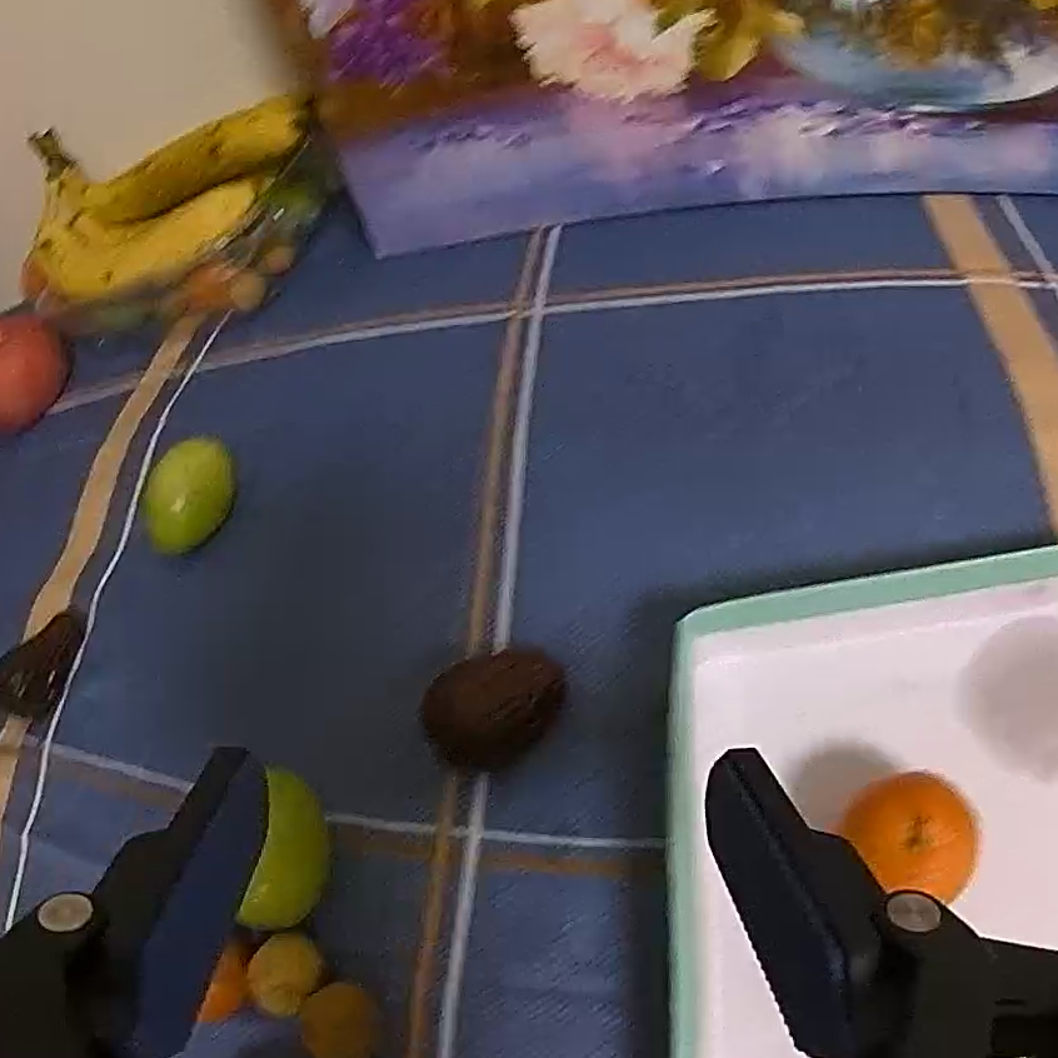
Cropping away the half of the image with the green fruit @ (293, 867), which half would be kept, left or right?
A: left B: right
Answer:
B
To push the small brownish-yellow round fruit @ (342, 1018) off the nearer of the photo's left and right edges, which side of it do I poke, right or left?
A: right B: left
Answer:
A
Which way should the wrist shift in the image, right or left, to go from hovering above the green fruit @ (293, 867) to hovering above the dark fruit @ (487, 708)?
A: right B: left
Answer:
A
